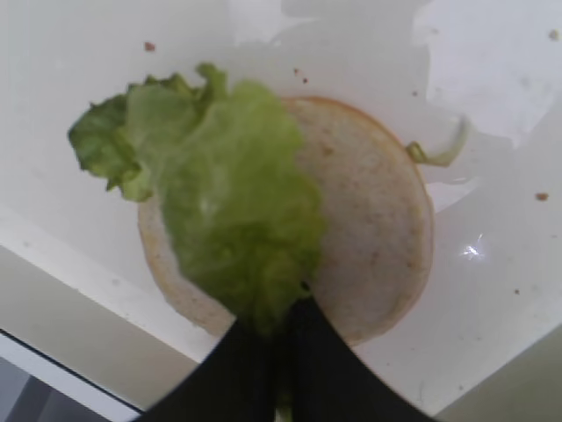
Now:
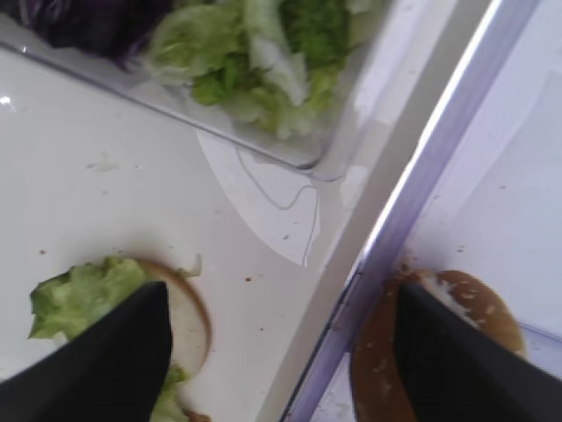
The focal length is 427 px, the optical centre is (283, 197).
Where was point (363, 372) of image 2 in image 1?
out of view
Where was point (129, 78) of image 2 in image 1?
out of view
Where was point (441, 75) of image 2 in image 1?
out of view
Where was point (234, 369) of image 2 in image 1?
[425, 343]
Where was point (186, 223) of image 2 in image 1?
[471, 48]
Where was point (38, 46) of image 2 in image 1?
out of view
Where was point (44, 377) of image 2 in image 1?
on the gripper
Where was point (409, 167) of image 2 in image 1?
out of view
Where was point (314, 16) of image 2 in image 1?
out of view
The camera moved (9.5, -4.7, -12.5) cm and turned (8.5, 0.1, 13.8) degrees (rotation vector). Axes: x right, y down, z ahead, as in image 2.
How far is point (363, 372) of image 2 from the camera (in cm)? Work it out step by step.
Match in image 1: out of view, so can't triangulate
Depth by eye ≈ 19.7 cm
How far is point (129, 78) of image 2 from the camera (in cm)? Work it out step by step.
Match in image 1: out of view, so can't triangulate
Depth by eye ≈ 22.1 cm
